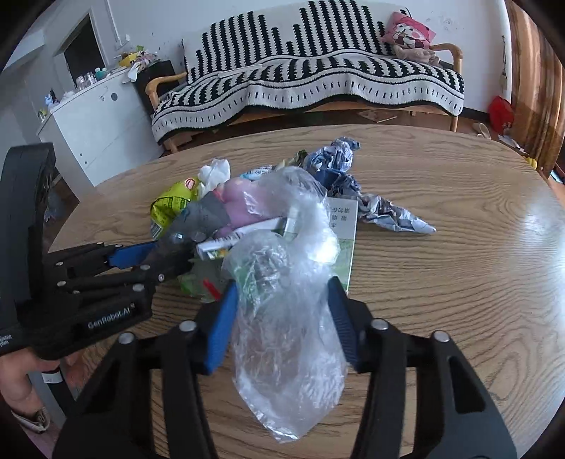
Give me the range from the camera to the striped black-white blanket near [318, 77]. Roughly is fine. Write numbers in words. Write skip for anything that's not in the picture. seven hundred twenty-one millimetres
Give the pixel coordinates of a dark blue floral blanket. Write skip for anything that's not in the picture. skip
